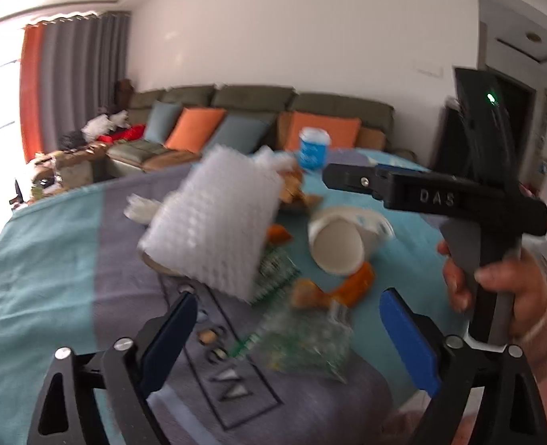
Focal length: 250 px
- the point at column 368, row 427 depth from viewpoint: 10.3 cm
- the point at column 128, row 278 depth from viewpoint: 19.2 cm
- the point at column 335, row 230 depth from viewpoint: 23.4 cm
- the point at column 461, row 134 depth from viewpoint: 113.8 cm
